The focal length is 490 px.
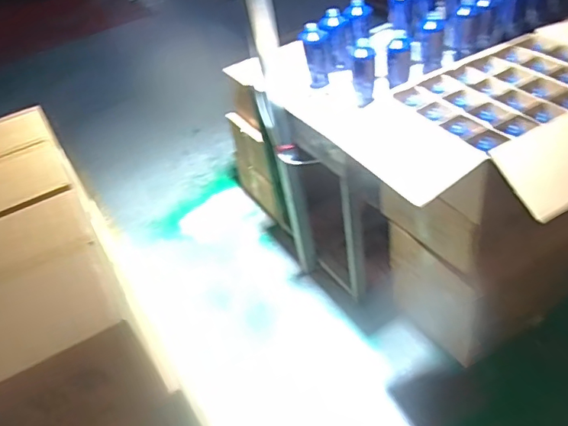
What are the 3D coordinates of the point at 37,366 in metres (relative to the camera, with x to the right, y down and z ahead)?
(-0.319, 0.199, 0.634)

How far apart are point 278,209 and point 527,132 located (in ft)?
3.678

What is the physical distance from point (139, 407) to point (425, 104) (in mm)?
943

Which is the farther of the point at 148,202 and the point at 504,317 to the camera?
the point at 148,202

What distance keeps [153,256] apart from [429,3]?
4.404ft

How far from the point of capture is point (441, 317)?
1.450 metres

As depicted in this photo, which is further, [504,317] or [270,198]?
[270,198]

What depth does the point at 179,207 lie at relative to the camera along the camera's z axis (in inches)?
90.65

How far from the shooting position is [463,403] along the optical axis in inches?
55.81

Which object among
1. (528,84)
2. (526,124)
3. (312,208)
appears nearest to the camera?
(526,124)

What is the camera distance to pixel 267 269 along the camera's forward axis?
6.043ft

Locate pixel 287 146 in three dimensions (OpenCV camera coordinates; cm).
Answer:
(1.2, -20.3, 151.0)

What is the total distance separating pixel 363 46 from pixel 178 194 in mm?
1300

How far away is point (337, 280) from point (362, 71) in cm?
73.4

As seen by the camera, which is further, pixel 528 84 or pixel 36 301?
pixel 528 84

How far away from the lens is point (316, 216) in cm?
175.2

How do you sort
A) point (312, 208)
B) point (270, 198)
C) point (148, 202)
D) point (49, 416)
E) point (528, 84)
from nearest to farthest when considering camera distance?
1. point (49, 416)
2. point (528, 84)
3. point (312, 208)
4. point (270, 198)
5. point (148, 202)

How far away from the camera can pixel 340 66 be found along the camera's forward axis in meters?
1.612

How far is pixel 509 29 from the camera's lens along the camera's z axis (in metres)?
1.581

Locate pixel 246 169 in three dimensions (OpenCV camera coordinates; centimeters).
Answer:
(-16.0, -19.0, 215.7)

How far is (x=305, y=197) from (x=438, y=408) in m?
0.798

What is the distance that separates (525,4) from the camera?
1587 mm

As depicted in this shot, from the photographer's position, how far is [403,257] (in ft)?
4.905
